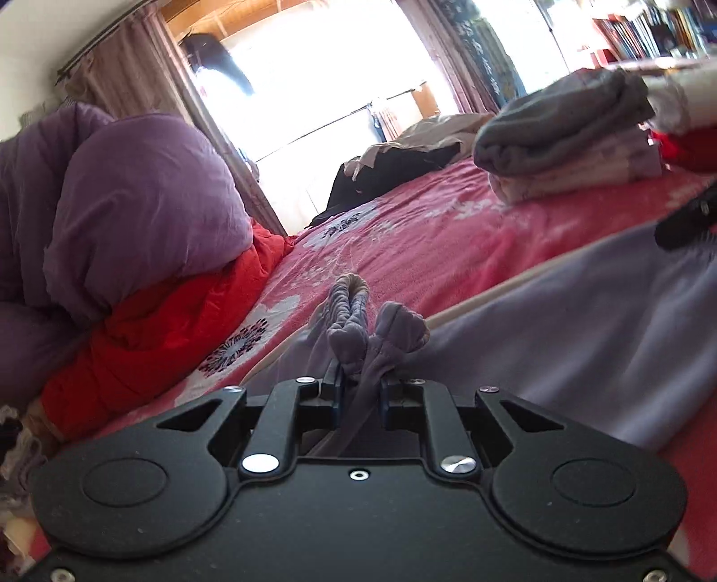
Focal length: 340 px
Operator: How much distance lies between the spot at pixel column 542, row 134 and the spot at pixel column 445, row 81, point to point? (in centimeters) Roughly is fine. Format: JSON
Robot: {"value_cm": 188}
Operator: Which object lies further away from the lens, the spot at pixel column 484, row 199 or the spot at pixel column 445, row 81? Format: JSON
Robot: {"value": "spot at pixel column 445, row 81"}
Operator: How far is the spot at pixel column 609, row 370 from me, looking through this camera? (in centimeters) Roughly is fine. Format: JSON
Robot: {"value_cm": 13}
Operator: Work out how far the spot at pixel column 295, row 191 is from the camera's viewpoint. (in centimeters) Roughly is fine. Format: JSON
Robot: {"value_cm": 312}
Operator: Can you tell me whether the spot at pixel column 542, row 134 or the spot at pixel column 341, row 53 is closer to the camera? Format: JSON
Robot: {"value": "spot at pixel column 542, row 134"}
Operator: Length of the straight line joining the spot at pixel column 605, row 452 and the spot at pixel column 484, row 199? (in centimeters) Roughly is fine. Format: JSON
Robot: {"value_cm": 46}
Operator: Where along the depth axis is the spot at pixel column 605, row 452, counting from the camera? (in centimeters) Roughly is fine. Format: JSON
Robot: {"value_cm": 5}
